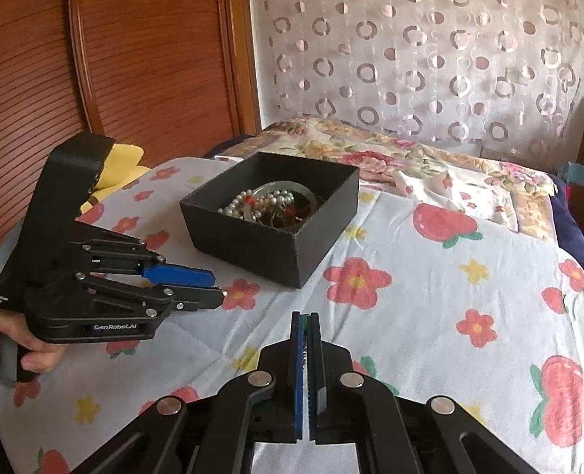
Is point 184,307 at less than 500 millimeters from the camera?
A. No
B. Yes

B

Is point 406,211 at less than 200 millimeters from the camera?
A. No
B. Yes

A

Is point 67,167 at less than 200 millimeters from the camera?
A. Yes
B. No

A

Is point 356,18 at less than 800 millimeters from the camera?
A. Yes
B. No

B

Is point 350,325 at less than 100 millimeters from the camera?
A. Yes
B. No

B

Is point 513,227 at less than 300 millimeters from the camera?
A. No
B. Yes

A

